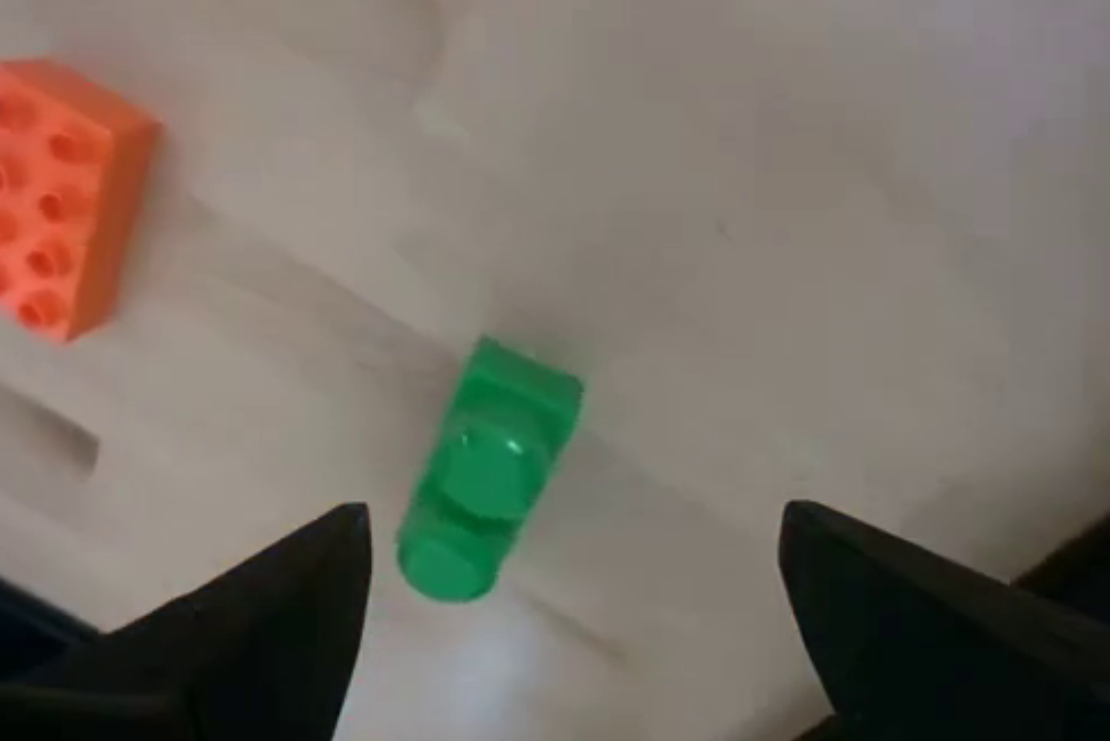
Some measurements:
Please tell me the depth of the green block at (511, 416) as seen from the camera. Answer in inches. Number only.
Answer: 6.9
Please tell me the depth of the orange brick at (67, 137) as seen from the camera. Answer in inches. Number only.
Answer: 6.7
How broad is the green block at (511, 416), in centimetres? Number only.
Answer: 2.9
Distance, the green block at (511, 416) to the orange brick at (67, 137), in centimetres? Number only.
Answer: 12.3
